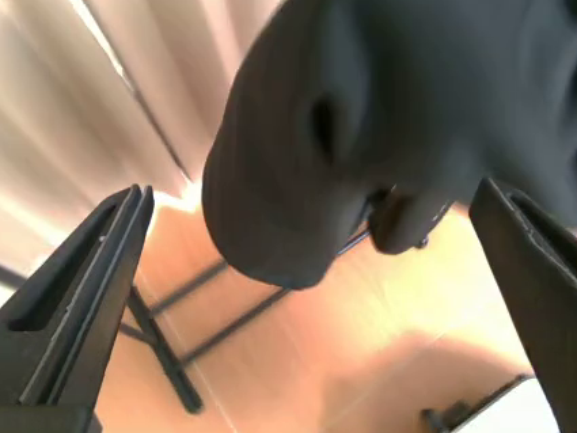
1. please estimate depth for pixel <356, 307>
(A) 59.7 centimeters
(B) 121.6 centimeters
(B) 121.6 centimeters
2. quick q: pixel <190, 117> under 90 centimeters from the cam?
(A) No
(B) Yes
(A) No
3. Depth reading at pixel <63, 162>?
(A) 187.2 centimeters
(B) 103.8 centimeters
(C) 57.5 centimeters
(D) 31.9 centimeters
(B) 103.8 centimeters
4. Compute the depth of pixel <182, 125> in camera coordinates.
(A) 121.6 centimeters
(B) 212.9 centimeters
(A) 121.6 centimeters
5. Would pixel <57, 130> be farther from the viewpoint than pixel <394, 390>?
(A) No
(B) Yes
(A) No
6. How far apart, point to point, are pixel <57, 130> and pixel <190, 117>?
(A) 35.8 centimeters
(B) 68.4 centimeters
(C) 130.6 centimeters
(D) 18.8 centimeters
(A) 35.8 centimeters
7. In this picture, how far from the camera is pixel <151, 371>?
(A) 189.0 centimeters
(B) 119.9 centimeters
(B) 119.9 centimeters
